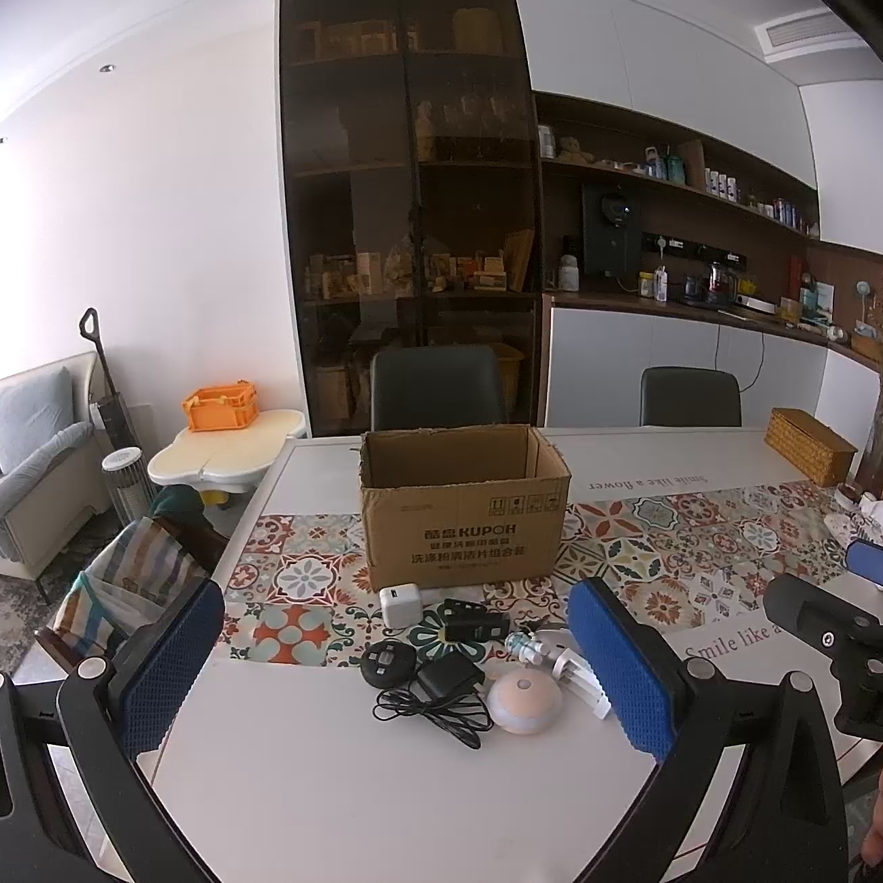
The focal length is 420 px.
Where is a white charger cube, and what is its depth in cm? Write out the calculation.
Pixel: (399, 605)
Endpoints: (381, 610), (422, 603)
Apparent span = sqrt((422 - 381)**2 + (610 - 603)**2) = 42 px
Actual span ~ 4.6 cm
Depth = focal length * actual span / apparent span = 420 * 4.6 / 42 = 46.0 cm
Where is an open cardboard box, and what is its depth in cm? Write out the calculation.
Pixel: (462, 516)
Endpoints: (361, 511), (568, 497)
Apparent span = sqrt((568 - 361)**2 + (511 - 497)**2) = 207 px
Actual span ~ 23.1 cm
Depth = focal length * actual span / apparent span = 420 * 23.1 / 207 = 46.9 cm
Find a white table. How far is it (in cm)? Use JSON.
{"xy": [367, 802], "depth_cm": 27.0}
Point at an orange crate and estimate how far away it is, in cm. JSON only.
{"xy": [221, 407], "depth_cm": 163.2}
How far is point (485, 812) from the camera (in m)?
0.253
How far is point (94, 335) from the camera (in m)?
1.456
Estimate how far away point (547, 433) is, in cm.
89.7
